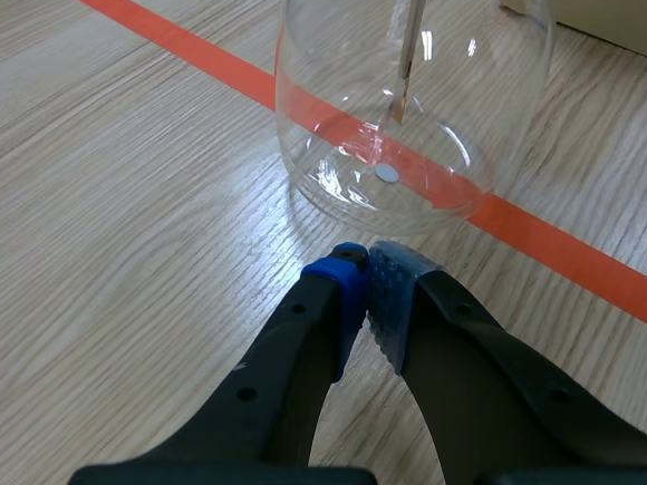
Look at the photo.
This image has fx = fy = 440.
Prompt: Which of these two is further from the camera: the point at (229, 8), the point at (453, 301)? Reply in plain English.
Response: the point at (229, 8)

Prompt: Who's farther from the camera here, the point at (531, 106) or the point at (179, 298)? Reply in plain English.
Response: The more distant is the point at (531, 106).

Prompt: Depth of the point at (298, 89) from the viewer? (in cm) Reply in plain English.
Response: Estimated at 22.2 cm.

